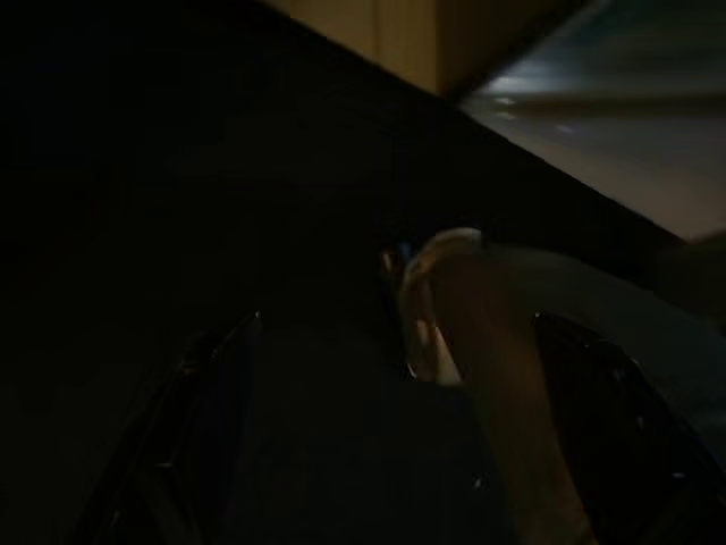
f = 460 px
(1) Now find how far the surface at (167,386) is from the surface at (112,518). Round it. Don't use digits.
Solution: Two centimetres.
(2) Report the depth value at the surface at (167,386). Round it. Don't use digits.
Solution: Eight centimetres.
(3) Guess how far the surface at (222,337) is from the lens. Round it. Don't use digits.
Solution: Ten centimetres.
(4) Which one is more distant from the lens: the surface at (545,358) or the surface at (112,518)?
Solution: The surface at (545,358).
